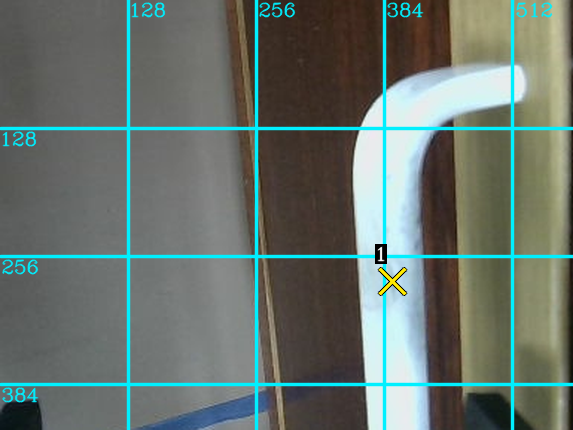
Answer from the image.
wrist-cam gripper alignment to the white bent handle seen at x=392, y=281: Right: 2.5 centimeters, up: 3.8 centimeters.
